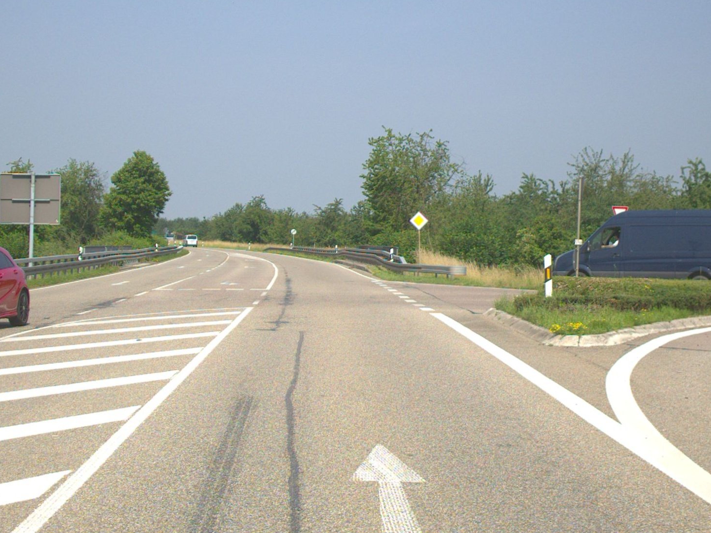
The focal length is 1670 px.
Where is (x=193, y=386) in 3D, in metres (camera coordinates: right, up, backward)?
(-1.69, -1.25, -17.41)

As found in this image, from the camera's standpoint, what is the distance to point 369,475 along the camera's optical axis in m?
11.1

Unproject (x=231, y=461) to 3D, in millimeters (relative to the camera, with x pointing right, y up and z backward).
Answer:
(-883, -1379, -11896)

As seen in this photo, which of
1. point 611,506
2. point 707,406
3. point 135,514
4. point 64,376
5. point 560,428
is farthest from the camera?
point 64,376

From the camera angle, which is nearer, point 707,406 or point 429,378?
point 707,406

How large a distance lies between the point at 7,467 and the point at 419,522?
11.1 ft

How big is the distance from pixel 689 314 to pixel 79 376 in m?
13.0

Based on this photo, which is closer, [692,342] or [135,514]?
[135,514]

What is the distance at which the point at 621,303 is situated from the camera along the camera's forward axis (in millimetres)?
28357

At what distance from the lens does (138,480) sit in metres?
10.7

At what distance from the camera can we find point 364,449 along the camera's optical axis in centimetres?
1248

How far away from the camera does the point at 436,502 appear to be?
10023 millimetres

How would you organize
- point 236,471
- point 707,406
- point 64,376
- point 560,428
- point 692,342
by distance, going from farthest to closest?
point 692,342
point 64,376
point 707,406
point 560,428
point 236,471

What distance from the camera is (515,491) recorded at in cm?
1061

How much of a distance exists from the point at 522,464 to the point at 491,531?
2801 mm

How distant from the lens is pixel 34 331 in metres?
27.2

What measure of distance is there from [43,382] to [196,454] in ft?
19.7

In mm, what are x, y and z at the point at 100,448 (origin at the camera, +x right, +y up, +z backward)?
(-1879, -1334, -12286)

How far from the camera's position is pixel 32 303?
94.4 feet

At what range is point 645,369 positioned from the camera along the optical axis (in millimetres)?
20612

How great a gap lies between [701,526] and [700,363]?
41.6 ft

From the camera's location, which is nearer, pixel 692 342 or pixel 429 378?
pixel 429 378

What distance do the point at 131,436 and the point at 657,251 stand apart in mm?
38315
